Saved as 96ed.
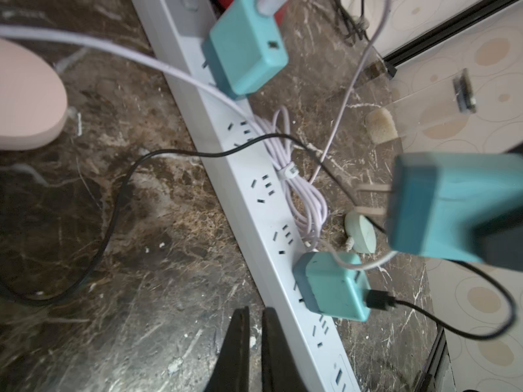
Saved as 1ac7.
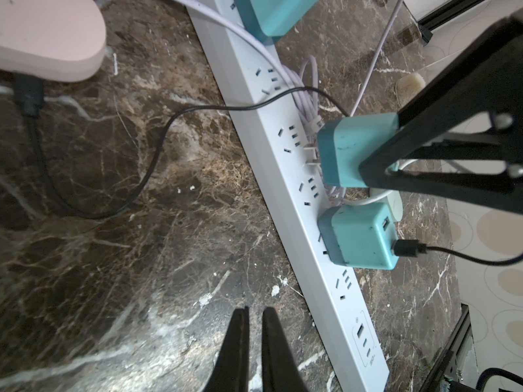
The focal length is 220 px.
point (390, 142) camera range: 5 in
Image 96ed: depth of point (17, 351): 4 in
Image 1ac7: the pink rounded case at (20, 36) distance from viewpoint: 3 in
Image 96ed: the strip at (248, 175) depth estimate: 6 in
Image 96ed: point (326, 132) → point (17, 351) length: 14 in
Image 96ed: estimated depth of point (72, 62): 5 in
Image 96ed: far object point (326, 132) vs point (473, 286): point (473, 286)
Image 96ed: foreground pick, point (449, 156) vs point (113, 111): point (449, 156)
